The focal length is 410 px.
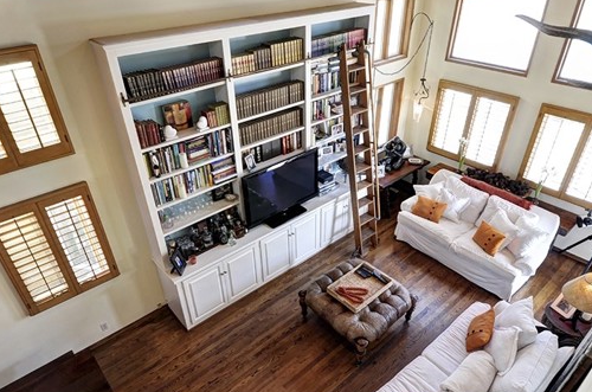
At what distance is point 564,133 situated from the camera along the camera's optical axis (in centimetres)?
527

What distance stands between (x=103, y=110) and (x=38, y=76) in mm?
559

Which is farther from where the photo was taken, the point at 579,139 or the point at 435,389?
the point at 579,139

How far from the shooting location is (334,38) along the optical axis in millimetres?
4936

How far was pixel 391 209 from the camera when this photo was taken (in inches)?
265

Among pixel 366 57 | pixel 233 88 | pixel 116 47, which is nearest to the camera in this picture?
pixel 116 47

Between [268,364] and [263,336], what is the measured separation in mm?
354

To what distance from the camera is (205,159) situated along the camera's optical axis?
4.32 meters

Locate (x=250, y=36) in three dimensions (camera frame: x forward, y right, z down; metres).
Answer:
(4.41, -0.49, -1.70)

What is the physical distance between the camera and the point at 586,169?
520 cm

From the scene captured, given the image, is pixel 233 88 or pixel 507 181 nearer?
pixel 233 88

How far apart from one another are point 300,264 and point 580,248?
3.77 m

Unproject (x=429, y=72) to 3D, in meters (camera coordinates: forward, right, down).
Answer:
(6.41, 2.07, -1.91)

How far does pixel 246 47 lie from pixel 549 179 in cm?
434

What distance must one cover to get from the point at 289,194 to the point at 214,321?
1747 mm

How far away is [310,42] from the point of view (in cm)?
468

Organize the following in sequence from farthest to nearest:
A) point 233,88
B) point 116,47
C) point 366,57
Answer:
point 366,57
point 233,88
point 116,47

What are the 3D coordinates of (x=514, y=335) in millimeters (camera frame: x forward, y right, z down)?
(3401, 1816, 1162)

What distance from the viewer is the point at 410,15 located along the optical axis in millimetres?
6000

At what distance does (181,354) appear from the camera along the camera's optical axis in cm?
442

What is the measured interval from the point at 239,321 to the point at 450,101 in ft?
14.6

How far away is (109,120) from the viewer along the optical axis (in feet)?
12.1

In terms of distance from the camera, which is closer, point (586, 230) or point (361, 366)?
point (361, 366)
